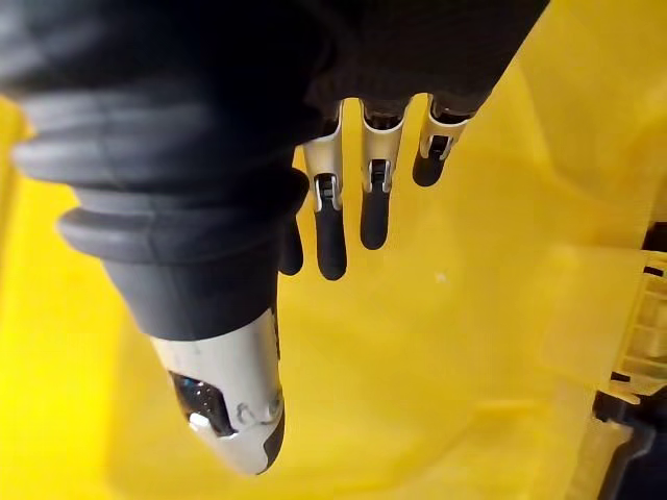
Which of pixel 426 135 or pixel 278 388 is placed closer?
pixel 278 388

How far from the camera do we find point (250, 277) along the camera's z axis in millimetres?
61

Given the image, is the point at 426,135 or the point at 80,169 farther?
the point at 426,135

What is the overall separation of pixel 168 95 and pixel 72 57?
11 mm

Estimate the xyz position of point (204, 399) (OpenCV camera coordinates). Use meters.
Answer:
(-0.027, 0.031, 0.070)

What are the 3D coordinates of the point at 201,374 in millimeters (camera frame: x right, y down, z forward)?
(-26, 24, 67)

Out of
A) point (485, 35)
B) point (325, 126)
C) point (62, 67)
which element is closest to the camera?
point (62, 67)

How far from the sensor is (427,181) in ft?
0.513

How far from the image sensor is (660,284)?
0.704ft

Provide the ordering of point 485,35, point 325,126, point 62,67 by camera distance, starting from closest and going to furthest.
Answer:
point 62,67 < point 485,35 < point 325,126

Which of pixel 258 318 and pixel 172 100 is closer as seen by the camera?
pixel 172 100

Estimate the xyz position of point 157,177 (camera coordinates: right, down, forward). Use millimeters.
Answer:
(-25, -13, 47)

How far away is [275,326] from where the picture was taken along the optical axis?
0.240 feet

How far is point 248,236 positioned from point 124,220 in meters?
0.020

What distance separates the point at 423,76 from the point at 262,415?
0.086 metres

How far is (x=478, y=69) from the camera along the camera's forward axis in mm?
71

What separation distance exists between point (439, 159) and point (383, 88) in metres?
0.081

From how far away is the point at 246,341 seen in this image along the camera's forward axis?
6.7 cm

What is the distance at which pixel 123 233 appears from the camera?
52 mm

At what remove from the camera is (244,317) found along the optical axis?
0.064 meters

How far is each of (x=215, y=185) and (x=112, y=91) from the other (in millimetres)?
17

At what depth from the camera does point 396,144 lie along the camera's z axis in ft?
0.453

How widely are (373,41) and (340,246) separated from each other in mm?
111
